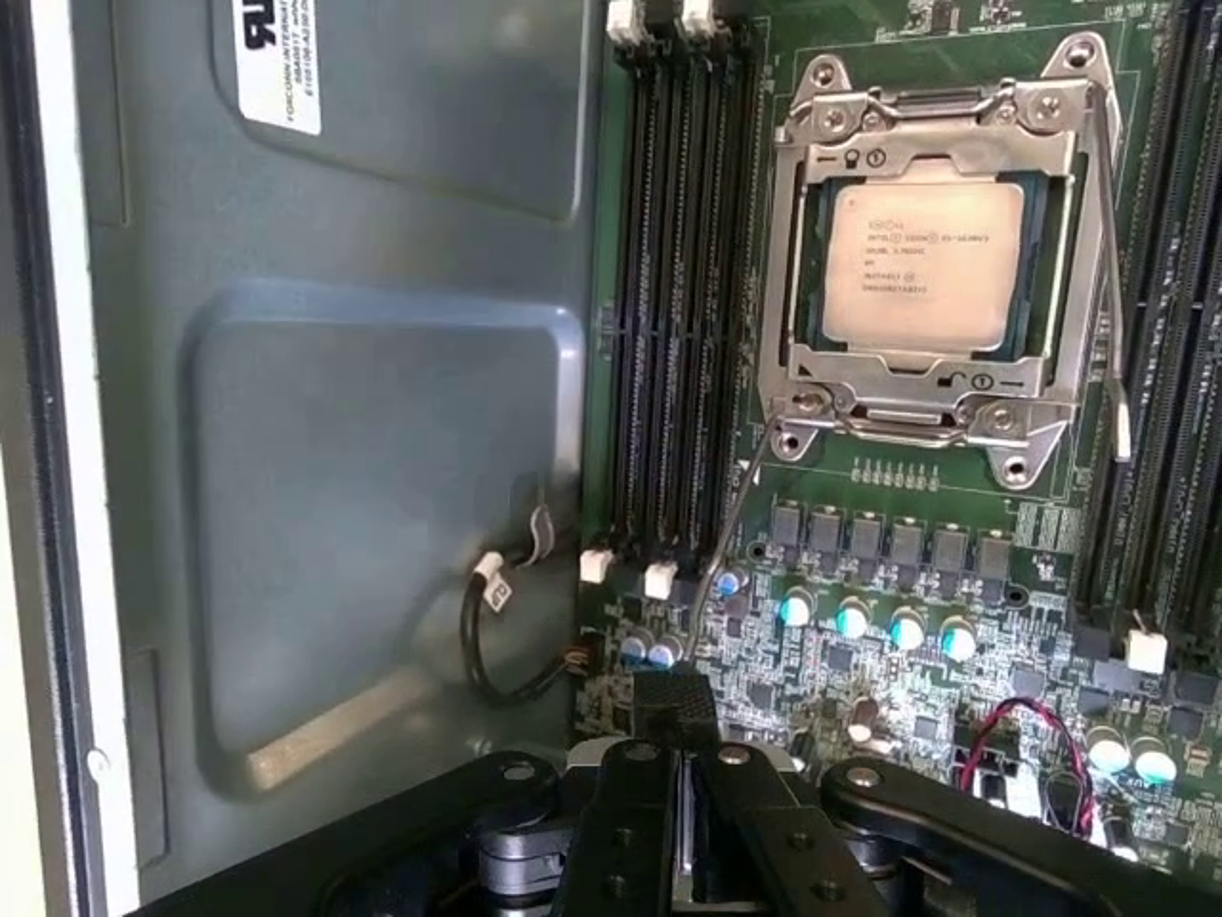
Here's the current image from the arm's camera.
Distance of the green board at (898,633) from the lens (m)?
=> Approximately 0.193m.
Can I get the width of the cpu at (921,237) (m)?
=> Somewhere near 0.042m.
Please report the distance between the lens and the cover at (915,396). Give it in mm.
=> I'd say 185mm.
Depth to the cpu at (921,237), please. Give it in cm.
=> Around 17.7cm.
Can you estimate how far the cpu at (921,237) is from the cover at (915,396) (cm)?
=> Approximately 3.8cm.
